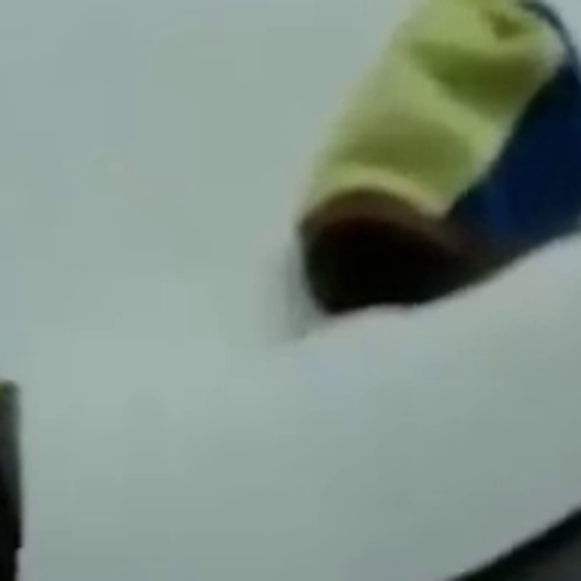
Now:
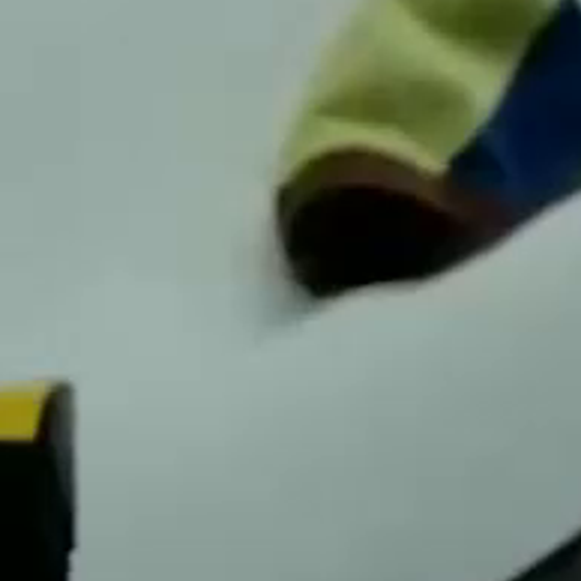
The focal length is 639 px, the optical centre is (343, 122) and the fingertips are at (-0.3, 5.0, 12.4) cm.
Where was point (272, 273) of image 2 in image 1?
[293, 293]
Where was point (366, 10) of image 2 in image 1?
[385, 64]
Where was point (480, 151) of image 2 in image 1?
[479, 196]
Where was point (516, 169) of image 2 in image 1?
[510, 213]
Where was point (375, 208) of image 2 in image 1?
[384, 240]
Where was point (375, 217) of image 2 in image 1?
[383, 249]
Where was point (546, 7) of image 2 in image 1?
[546, 73]
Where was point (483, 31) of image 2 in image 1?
[488, 91]
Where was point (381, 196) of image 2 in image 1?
[390, 230]
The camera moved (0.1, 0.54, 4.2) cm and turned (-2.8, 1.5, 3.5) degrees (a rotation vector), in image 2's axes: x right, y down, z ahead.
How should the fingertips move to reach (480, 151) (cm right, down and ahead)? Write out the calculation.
Same point in image 1: (479, 196)
Lens distortion: too large to triangulate
Estimated depth ≈ 29.0 cm
Right of the camera = (x - centre x) · depth / focal length = (480 - 343) · 29.0 / 639 = 6.2 cm
Down from the camera = (y - centre y) · depth / focal length = (151 - 122) · 29.0 / 639 = 1.3 cm
Offset = (right, down, depth) - fingertips = (6.2, 1.3, 29.0) - (-0.3, 5.0, 12.4) = (6.5, -3.7, 16.6) cm
Between the fingers? no
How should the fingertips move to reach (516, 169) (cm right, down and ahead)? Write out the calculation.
Same point in image 1: (510, 213)
Lens distortion: small
Without the rotation = (510, 213) rotated by (2.8, -1.5, -3.5) degrees = (496, 171)
Shift in x = 496 - 516 = -20 px
Pixels from centre = 496 - 343 = 153 px
Depth = (focal length · move right - pixels from centre · move ahead) / shift = (639 · 0.1 - 153 · 4.2) / (-20) = (63.9 - 642.6) / (-20) = -578.7 / (-20) = 28.9 cm
Right of the camera ≈ 8.1 cm
Down from the camera ≈ 2.2 cm
Offset = (right, down, depth) - fingertips = (8.1, 2.2, 28.9) - (-0.3, 5.0, 12.4) = (8.4, -2.8, 16.5) cm
Between the fingers? no
